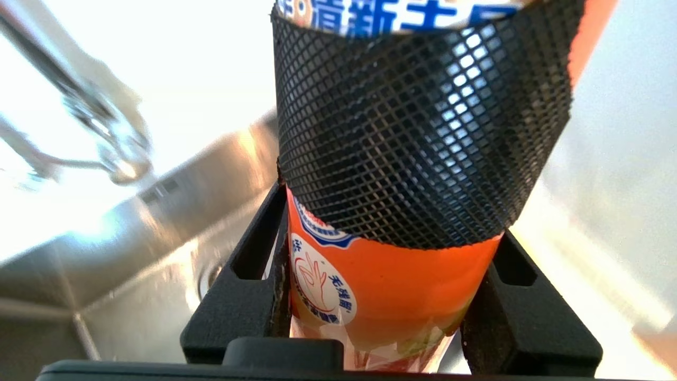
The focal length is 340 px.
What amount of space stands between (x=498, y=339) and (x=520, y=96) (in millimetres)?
58

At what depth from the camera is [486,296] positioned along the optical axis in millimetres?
89

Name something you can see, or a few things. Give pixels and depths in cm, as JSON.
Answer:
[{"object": "orange bottle", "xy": [391, 286], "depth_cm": 7.5}]

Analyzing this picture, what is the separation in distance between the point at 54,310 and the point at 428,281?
585 mm

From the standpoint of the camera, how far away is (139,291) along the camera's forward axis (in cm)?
53.8

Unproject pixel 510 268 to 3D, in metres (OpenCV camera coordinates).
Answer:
(0.049, 0.021, 0.097)

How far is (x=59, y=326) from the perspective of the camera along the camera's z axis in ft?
1.54

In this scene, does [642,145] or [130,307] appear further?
[130,307]

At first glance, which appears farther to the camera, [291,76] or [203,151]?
[203,151]

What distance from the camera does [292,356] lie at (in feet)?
0.21

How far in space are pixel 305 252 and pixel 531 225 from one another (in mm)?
462

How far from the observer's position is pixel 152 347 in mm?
510

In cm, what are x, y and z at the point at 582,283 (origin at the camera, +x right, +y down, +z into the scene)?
(30.0, 11.1, 41.9)

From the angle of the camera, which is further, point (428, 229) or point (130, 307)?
point (130, 307)

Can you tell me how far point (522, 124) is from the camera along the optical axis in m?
0.06

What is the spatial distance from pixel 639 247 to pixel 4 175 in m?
0.73

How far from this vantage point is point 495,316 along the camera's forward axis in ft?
0.27

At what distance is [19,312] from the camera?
0.42 m
